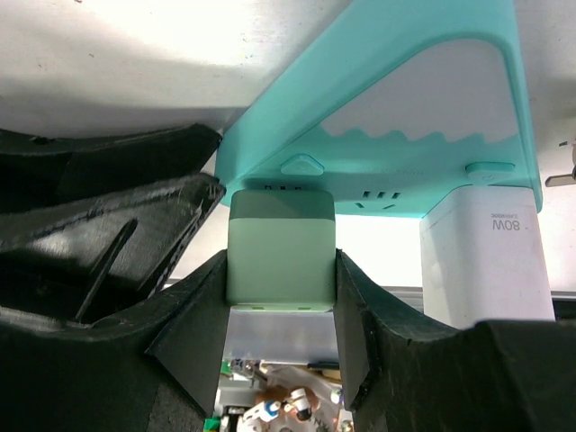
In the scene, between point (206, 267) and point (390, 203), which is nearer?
point (206, 267)

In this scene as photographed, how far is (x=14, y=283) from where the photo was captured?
0.134m

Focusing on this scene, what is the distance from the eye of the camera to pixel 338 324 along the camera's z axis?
0.428ft

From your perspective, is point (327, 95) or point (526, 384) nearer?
point (526, 384)

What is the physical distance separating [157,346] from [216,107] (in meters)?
0.115

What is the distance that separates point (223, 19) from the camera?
122 millimetres

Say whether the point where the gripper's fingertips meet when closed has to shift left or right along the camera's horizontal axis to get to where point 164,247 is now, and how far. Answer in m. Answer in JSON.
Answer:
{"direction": "left", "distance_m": 0.049}

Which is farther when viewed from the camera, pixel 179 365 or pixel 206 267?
pixel 206 267

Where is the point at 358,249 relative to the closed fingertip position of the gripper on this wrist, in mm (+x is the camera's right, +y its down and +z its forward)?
(55, 9, 128)

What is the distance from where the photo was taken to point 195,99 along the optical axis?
0.154 meters

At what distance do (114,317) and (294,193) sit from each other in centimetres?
7.8

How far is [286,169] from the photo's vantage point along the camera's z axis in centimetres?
13.2

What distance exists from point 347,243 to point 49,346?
23.6cm

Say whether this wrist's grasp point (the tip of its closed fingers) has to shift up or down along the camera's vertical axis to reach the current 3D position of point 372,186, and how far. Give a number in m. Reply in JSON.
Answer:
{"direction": "up", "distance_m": 0.030}

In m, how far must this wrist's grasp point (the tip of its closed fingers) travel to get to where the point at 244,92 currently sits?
0.072

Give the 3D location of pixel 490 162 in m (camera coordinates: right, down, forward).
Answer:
(0.070, -0.019, 0.126)

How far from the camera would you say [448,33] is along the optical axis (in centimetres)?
8.2

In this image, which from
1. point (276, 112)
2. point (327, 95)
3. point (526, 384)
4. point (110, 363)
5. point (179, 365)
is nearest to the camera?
point (526, 384)

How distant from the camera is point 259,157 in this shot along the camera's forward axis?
0.436ft

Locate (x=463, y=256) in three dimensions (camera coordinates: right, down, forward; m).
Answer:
(0.066, 0.017, 0.139)

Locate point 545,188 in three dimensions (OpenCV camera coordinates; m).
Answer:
(0.139, -0.014, 0.194)

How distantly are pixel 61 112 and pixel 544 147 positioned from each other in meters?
0.230

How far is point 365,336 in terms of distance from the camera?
0.252 feet

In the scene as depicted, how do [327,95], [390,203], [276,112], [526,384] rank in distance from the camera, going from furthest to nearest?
[390,203], [276,112], [327,95], [526,384]

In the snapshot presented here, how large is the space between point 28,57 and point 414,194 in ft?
0.546

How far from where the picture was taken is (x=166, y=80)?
0.146m

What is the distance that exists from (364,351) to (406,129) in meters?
0.070
